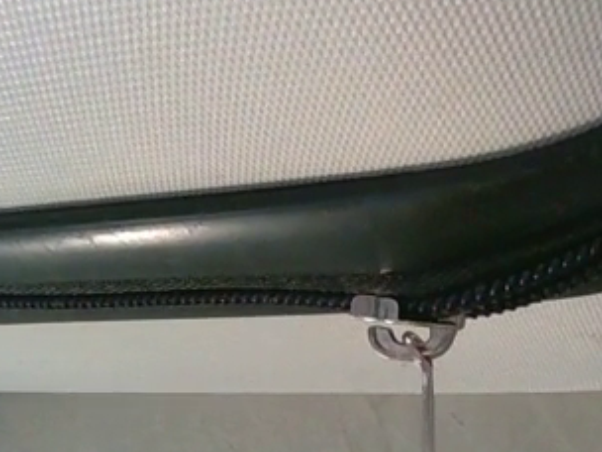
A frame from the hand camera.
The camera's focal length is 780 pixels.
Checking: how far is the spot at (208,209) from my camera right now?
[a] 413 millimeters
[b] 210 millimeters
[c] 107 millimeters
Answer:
c
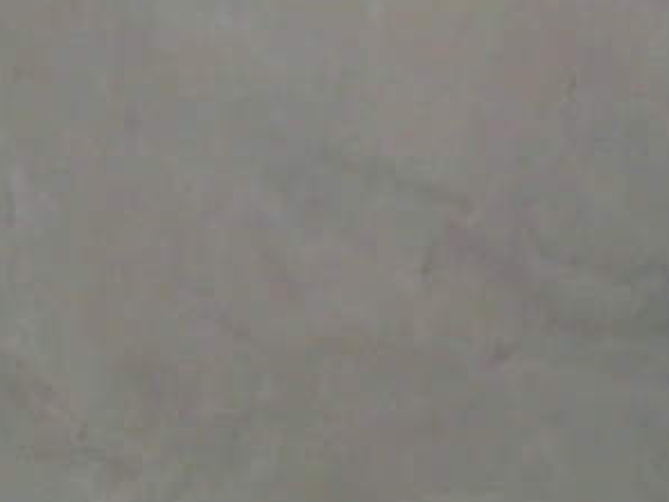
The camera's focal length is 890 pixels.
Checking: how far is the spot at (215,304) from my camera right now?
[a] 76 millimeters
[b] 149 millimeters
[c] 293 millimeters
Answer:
c
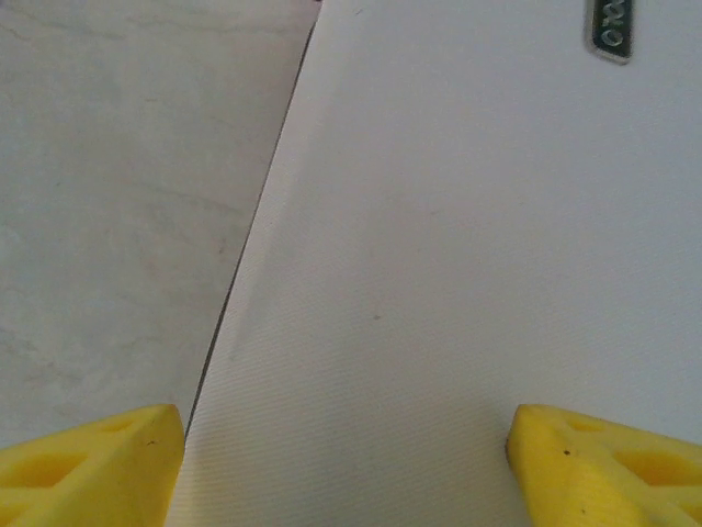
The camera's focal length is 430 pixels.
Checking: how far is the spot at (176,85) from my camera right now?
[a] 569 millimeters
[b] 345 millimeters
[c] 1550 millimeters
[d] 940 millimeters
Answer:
b
